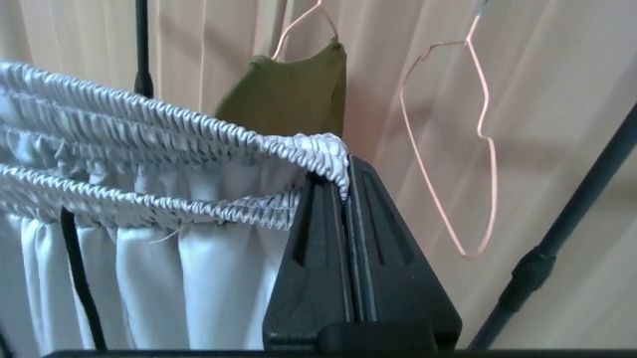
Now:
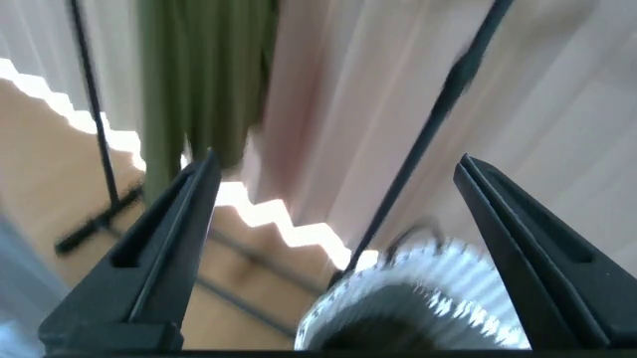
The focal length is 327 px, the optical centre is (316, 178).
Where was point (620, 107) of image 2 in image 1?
out of view
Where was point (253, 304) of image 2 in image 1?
out of view
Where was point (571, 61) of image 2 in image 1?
[614, 240]
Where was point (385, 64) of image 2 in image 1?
[418, 231]
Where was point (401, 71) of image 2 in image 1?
[434, 238]
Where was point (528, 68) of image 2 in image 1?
[567, 243]
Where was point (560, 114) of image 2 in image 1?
[614, 288]
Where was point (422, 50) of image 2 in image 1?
[454, 222]
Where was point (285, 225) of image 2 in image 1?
out of view
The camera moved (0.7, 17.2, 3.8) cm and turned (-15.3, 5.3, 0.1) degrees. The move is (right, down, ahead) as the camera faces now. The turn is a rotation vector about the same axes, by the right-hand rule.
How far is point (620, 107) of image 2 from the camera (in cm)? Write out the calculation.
Match in image 1: out of view, so can't triangulate
Depth ~ 65.2 cm
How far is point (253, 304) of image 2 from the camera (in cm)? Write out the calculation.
Match in image 1: out of view, so can't triangulate
Depth ~ 84.7 cm
